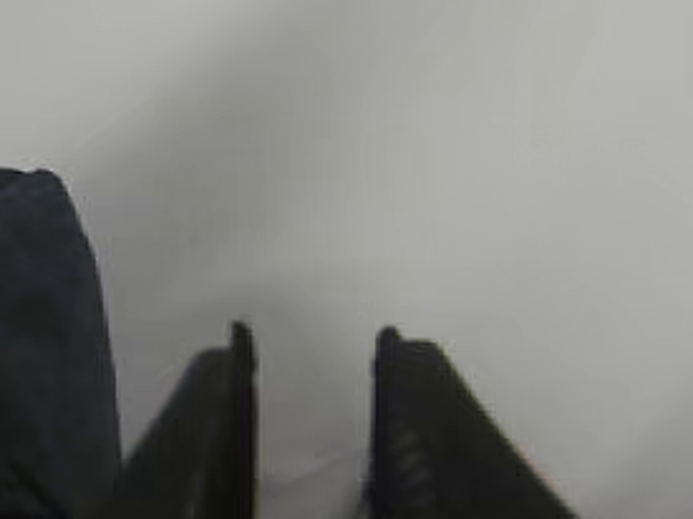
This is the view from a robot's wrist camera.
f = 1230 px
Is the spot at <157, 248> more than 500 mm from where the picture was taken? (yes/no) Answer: No.
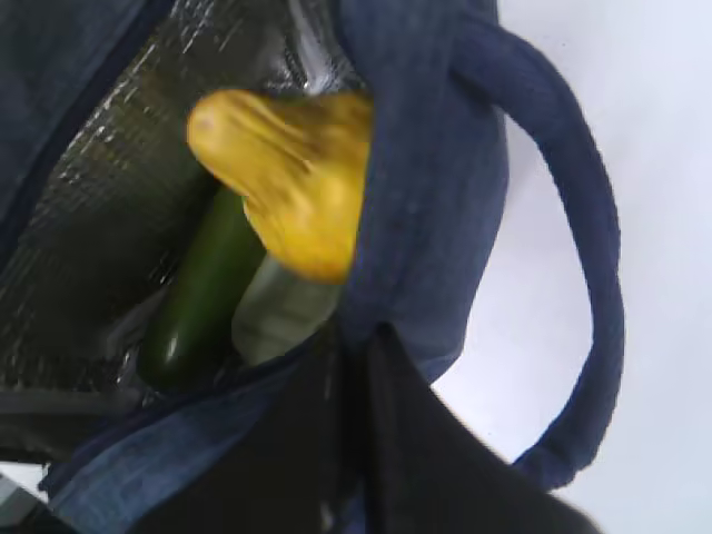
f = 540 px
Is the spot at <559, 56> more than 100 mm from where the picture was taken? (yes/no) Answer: Yes.
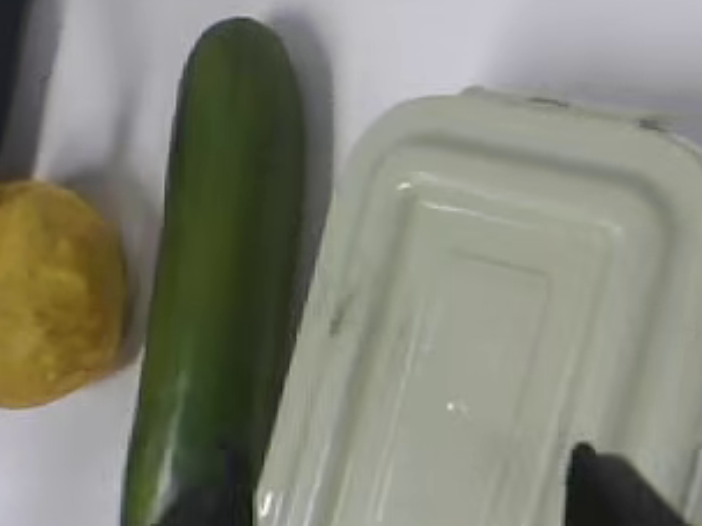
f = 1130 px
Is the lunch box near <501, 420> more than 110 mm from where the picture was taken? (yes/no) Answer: Yes.
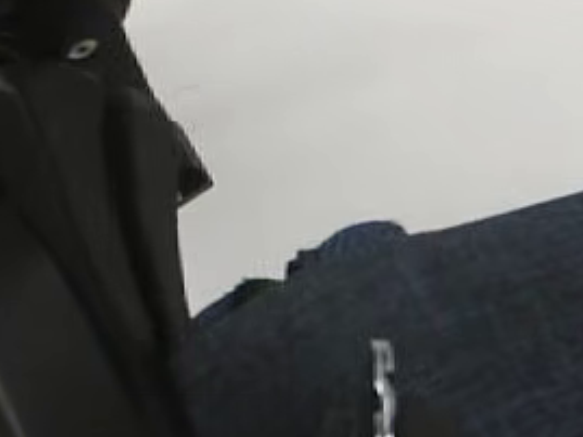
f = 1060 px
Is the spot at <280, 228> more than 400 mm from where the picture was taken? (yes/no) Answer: Yes.
